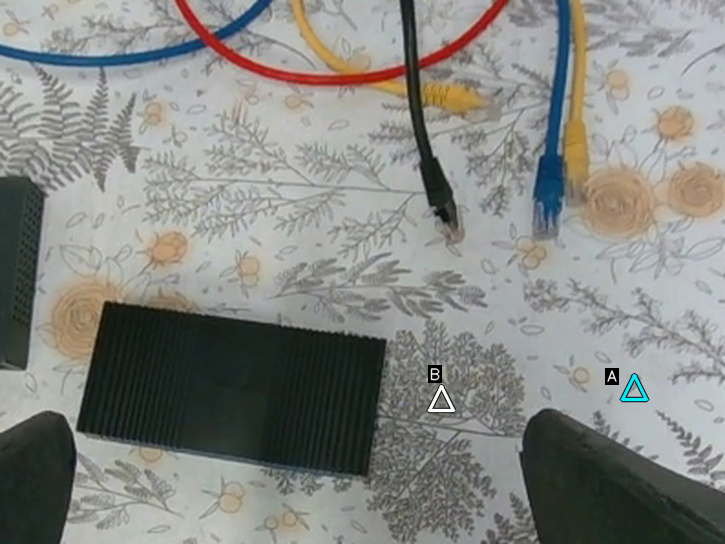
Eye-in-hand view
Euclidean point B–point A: 3.7 inches
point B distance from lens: 15.3 inches
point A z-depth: 15.4 inches
